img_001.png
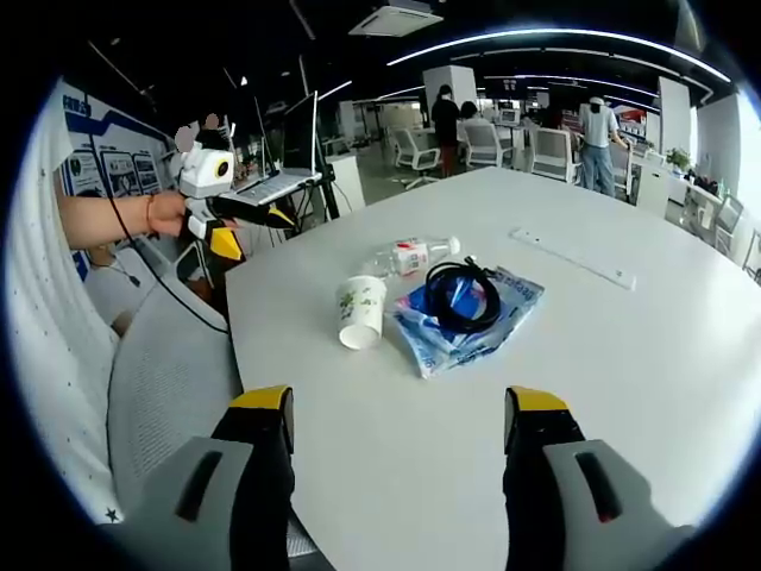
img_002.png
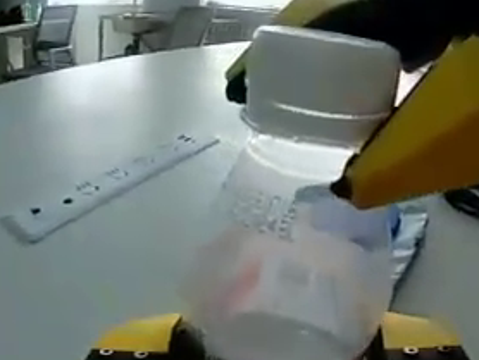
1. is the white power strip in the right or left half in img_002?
Left.
